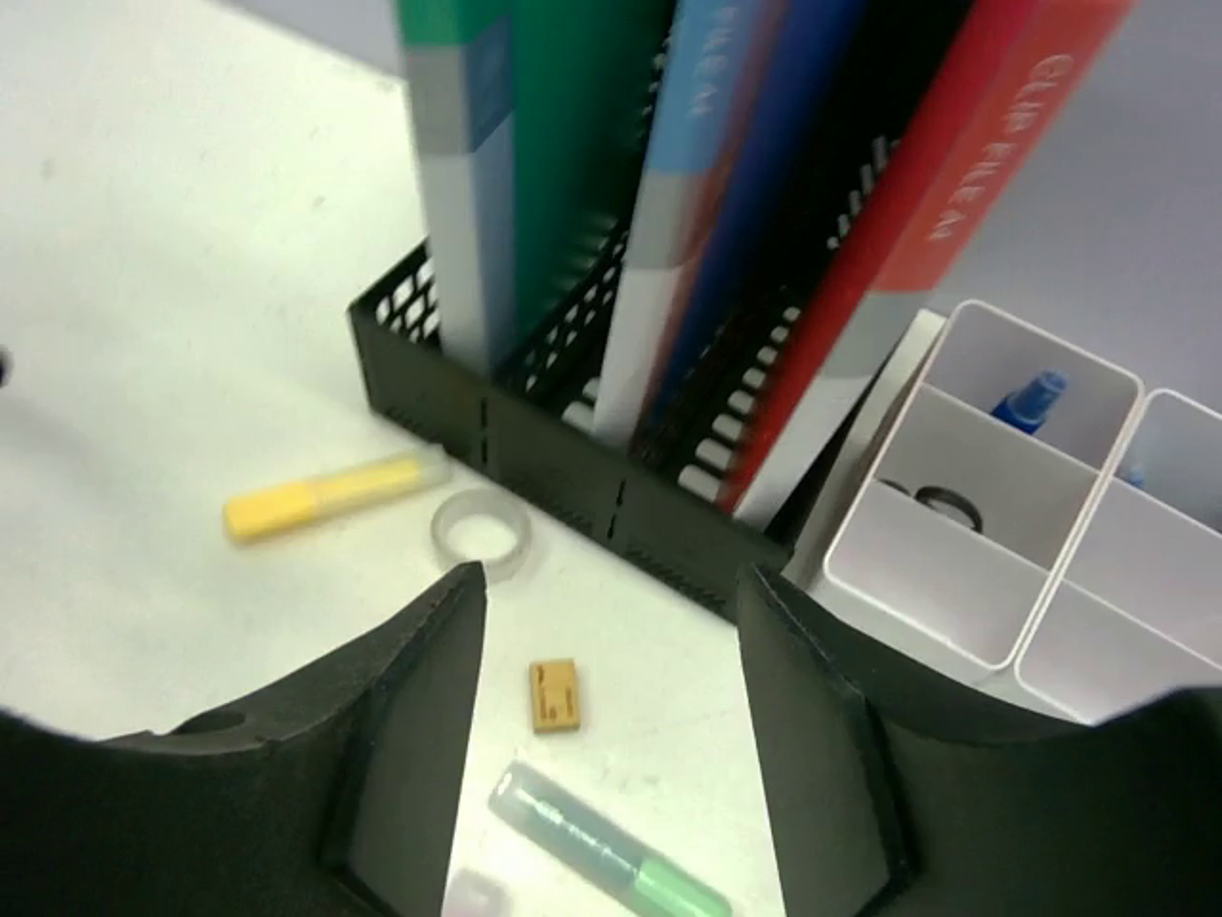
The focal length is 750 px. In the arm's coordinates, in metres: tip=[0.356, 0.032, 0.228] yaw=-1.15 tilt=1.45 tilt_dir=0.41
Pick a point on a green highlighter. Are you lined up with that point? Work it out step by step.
Green highlighter: at (634, 874)
Where the gripper would land if it went straight down: (551, 807)
Error right in the picture ≈ 0.037 m
Error up in the picture ≈ -0.028 m
Picture right, in the arm's axes = (cos(yaw), sin(yaw)) = (cos(-1.15), sin(-1.15)) = (0.408, -0.913)
Picture up, in the arm's axes = (-sin(yaw), cos(yaw)) = (0.913, 0.408)
Move = error right × picture right + error up × picture up = 0.037 × (0.408, -0.913) + (-0.028) × (0.913, 0.408) = (-0.010, -0.045) m
Goal = tip + move = (0.356, 0.032) + (-0.010, -0.045) = (0.346, -0.013) m
Distance to move = √((-0.010)² + (-0.045)²) = 0.046 m
Lined up (within 0.02 m)? 0.046 ≥ 0.02, so no
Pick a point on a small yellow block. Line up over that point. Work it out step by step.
Small yellow block: at (554, 679)
Where the gripper would land if it went straight down: (551, 807)
Error right in the picture ≈ -0.001 m
Error up in the picture ≈ 0.056 m
Picture right, in the arm's axes = (cos(yaw), sin(yaw)) = (cos(-1.15), sin(-1.15)) = (0.408, -0.913)
Picture up, in the arm's axes = (-sin(yaw), cos(yaw)) = (0.913, 0.408)
Move = error right × picture right + error up × picture up = -0.001 × (0.408, -0.913) + 0.056 × (0.913, 0.408) = (0.051, 0.024) m
Goal = tip + move = (0.356, 0.032) + (0.051, 0.024) = (0.407, 0.056) m
Distance to move = √(0.051² + 0.024²) = 0.056 m
Lined up before moving (within 0.02 m)? 0.056 ≥ 0.02, so no
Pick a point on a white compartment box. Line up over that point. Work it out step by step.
White compartment box: at (951, 593)
Where the gripper would land if it went straight down: (551, 807)
Error right in the picture ≈ 0.185 m
Error up in the picture ≈ 0.086 m
Picture right, in the arm's axes = (cos(yaw), sin(yaw)) = (cos(-1.15), sin(-1.15)) = (0.408, -0.913)
Picture up, in the arm's axes = (-sin(yaw), cos(yaw)) = (0.913, 0.408)
Move = error right × picture right + error up × picture up = 0.185 × (0.408, -0.913) + 0.086 × (0.913, 0.408) = (0.154, -0.134) m
Goal = tip + move = (0.356, 0.032) + (0.154, -0.134) = (0.510, -0.102) m
Distance to move = √(0.154² + (-0.134)²) = 0.204 m
Lined up before moving (within 0.02 m)? 0.204 ≥ 0.02, so no
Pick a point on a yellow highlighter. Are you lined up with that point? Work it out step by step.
Yellow highlighter: at (260, 514)
Where the gripper would land if it went straight down: (551, 807)
Error right in the picture ≈ -0.156 m
Error up in the picture ≈ 0.133 m
Picture right, in the arm's axes = (cos(yaw), sin(yaw)) = (cos(-1.15), sin(-1.15)) = (0.408, -0.913)
Picture up, in the arm's axes = (-sin(yaw), cos(yaw)) = (0.913, 0.408)
Move = error right × picture right + error up × picture up = -0.156 × (0.408, -0.913) + 0.133 × (0.913, 0.408) = (0.058, 0.197) m
Goal = tip + move = (0.356, 0.032) + (0.058, 0.197) = (0.414, 0.229) m
Distance to move = √(0.058² + 0.197²) = 0.205 m
Lined up (within 0.02 m)? 0.205 ≥ 0.02, so no
